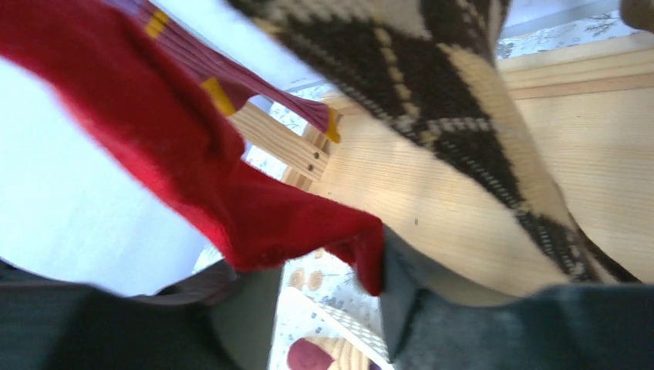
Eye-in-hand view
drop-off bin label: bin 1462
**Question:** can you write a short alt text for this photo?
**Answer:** a gripper's dark fingers are close to a piece of red fabric, with patterned cloth and light wood nearby.

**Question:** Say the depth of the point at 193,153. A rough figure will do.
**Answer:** 9 centimetres

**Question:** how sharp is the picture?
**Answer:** a bit blurry, especially up close

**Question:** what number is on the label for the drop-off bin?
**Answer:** the drop-off bin is labelled 1462.

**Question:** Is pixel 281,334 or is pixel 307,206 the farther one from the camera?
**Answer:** pixel 281,334

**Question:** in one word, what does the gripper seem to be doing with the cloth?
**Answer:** grasping

